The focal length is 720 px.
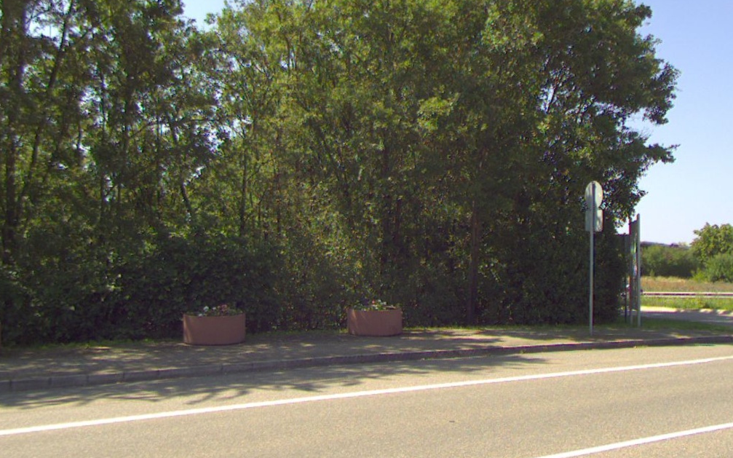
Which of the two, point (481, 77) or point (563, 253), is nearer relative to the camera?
point (481, 77)

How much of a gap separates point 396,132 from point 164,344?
7.22 meters

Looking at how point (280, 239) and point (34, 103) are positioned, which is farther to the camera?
point (280, 239)

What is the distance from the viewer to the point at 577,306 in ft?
64.2

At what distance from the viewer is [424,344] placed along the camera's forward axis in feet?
42.8

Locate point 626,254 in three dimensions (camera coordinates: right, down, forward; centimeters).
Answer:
(734, 70, 2057)

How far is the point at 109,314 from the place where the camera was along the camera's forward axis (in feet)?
46.4

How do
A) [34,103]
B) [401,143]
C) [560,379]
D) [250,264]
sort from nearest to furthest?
[560,379] < [34,103] < [250,264] < [401,143]

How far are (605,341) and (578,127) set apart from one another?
6.32m

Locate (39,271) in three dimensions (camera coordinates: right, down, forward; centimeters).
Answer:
(-650, 82, 1396)

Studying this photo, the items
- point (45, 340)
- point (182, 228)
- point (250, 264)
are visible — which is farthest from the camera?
point (182, 228)

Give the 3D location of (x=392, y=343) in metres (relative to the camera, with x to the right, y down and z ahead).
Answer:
(0.46, 1.99, 13.03)

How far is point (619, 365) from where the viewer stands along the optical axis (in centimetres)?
1086

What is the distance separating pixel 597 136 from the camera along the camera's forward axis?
19201mm

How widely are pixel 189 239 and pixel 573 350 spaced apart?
304 inches

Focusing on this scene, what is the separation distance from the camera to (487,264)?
63.7 ft

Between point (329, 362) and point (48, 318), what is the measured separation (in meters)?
5.82

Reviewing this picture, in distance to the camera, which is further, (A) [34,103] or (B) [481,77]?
(B) [481,77]

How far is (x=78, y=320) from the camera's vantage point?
13.4 meters

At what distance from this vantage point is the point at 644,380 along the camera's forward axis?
9.30 meters

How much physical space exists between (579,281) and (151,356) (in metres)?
12.3

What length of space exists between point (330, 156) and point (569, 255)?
274 inches

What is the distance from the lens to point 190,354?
1128 cm
